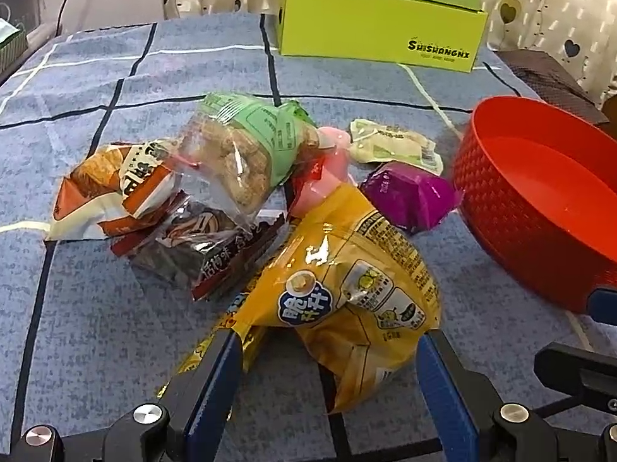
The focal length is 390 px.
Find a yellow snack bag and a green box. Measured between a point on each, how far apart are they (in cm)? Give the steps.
Yellow snack bag: at (360, 295), depth ~ 15.5 cm
Green box: at (339, 7), depth ~ 40.5 cm
Gap in the image plane ~ 29.9 cm
Depth gap = 40.5 - 15.5 = 25.0 cm
Total distance = sqrt(gap in the image plane**2 + depth gap**2) = sqrt(29.9**2 + 25.0**2) = 39.0 cm
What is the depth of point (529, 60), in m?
0.662
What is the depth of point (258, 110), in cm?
19.6
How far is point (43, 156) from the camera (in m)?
0.265
